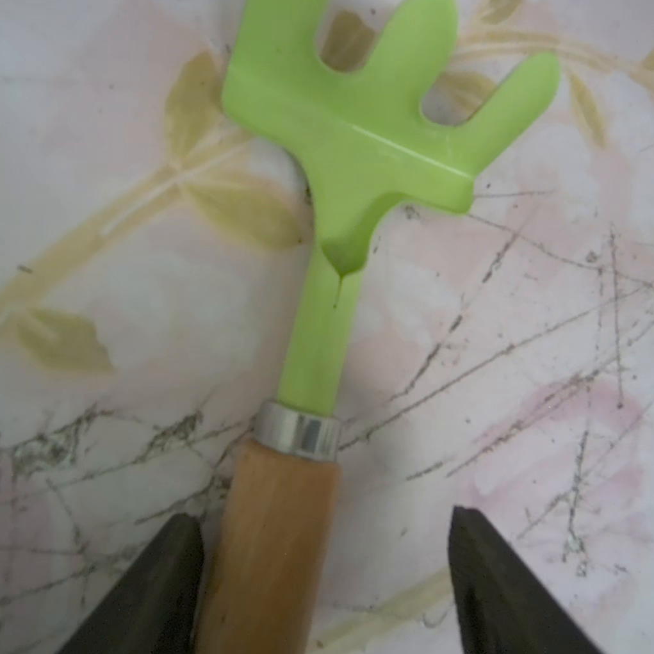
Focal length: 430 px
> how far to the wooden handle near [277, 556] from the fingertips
Distance is 0.016 m.
